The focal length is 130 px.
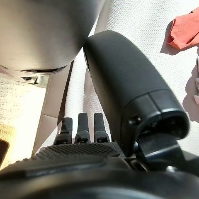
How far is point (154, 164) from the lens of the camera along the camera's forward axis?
5.2cm

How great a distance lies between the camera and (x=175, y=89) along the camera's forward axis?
1.057 ft

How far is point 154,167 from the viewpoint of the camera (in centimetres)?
5.2

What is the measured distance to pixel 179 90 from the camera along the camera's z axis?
0.326 meters

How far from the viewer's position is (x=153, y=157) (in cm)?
5.2
